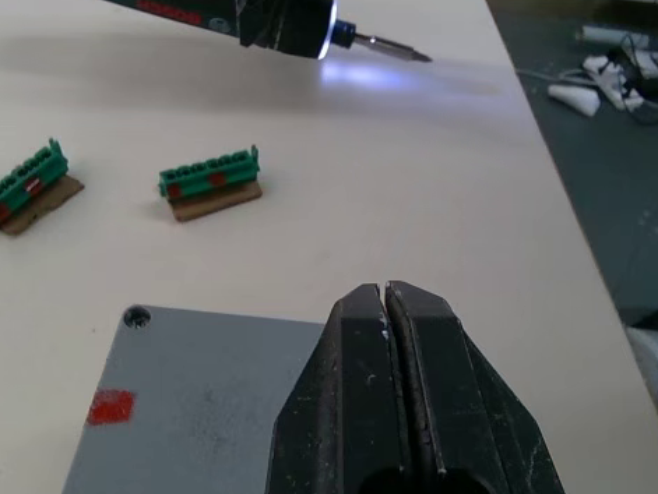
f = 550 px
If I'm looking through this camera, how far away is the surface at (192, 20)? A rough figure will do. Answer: The camera's distance to the surface at (192, 20) comes out to 11 in.
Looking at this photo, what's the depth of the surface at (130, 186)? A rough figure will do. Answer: In this image, the depth of the surface at (130, 186) is roughly 10 in.
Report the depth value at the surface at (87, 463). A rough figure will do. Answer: The surface at (87, 463) is at a depth of 5 in.
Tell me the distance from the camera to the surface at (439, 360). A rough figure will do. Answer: The surface at (439, 360) has a depth from the camera of 3 in.
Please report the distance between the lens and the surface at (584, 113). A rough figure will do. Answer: The distance between the lens and the surface at (584, 113) is 50 in.
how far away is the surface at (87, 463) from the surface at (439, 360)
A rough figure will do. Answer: The actual distance between the surface at (439, 360) and the surface at (87, 463) is close to 4 in.
